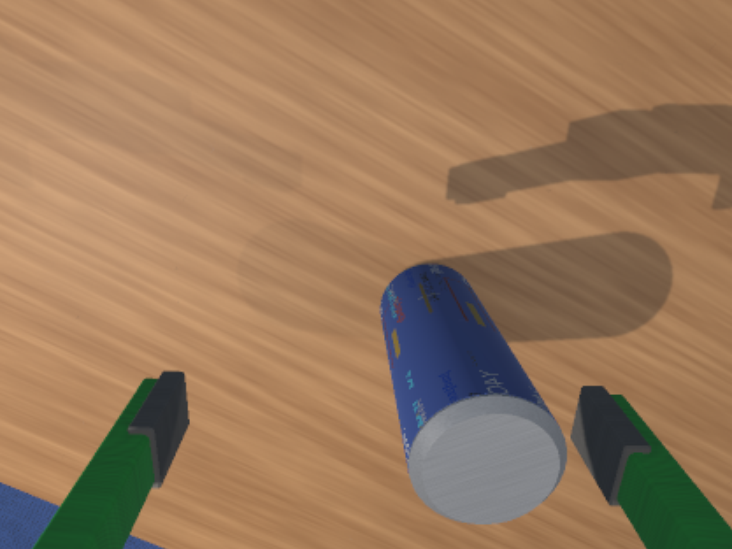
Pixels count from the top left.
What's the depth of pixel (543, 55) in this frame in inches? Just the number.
10.2

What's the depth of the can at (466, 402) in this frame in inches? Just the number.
6.7

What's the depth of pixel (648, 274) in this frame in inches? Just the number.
11.9

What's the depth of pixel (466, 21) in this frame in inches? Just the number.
9.9

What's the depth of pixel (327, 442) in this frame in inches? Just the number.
13.1

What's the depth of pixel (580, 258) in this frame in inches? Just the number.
11.7

